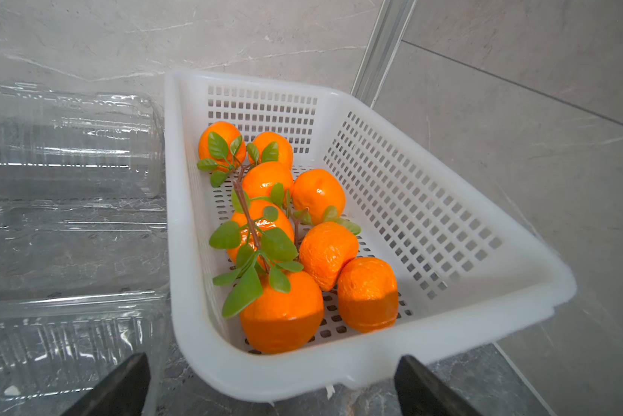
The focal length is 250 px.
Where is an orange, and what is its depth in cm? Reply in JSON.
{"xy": [282, 317], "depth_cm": 15.3}
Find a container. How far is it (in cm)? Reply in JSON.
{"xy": [17, 358], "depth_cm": 16.5}
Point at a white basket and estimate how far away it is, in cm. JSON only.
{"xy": [482, 280], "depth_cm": 22.2}
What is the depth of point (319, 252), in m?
0.219
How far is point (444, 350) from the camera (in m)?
0.120
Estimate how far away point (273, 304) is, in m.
0.154
